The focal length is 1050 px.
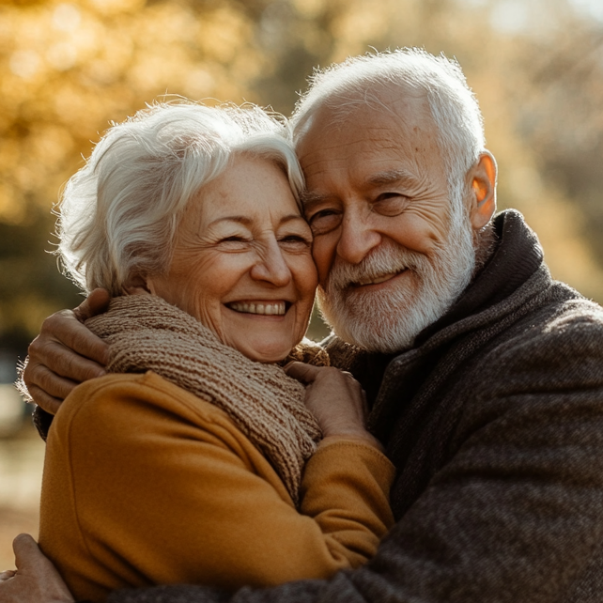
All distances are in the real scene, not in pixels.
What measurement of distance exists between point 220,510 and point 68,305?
76.0 feet

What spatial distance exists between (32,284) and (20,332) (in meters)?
10.6

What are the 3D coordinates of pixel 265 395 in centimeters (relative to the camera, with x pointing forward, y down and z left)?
(231, 21, 8)

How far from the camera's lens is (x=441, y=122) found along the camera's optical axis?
2.67 metres

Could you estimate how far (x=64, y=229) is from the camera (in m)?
2.89

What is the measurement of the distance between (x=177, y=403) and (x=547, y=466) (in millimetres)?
742

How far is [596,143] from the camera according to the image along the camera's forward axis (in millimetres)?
20415

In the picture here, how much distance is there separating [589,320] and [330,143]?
875 millimetres

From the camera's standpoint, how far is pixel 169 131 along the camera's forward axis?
102 inches

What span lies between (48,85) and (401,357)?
26.4 ft

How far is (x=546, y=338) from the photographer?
83.5 inches

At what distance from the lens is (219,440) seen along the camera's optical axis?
2.15 metres

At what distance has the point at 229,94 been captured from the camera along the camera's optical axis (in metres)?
11.8

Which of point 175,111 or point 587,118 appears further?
point 587,118

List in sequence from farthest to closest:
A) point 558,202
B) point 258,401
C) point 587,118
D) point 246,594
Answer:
point 558,202 > point 587,118 > point 258,401 > point 246,594

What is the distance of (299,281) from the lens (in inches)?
106

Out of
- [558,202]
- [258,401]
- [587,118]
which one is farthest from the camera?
[558,202]

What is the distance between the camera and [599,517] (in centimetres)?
196

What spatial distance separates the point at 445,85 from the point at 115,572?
1.45m

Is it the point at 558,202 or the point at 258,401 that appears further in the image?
the point at 558,202

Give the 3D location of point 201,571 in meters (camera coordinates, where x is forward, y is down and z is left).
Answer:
(2.04, 0.53, 0.20)

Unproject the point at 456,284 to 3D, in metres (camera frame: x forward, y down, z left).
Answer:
(2.68, -0.04, -0.39)

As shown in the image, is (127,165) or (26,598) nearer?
(26,598)
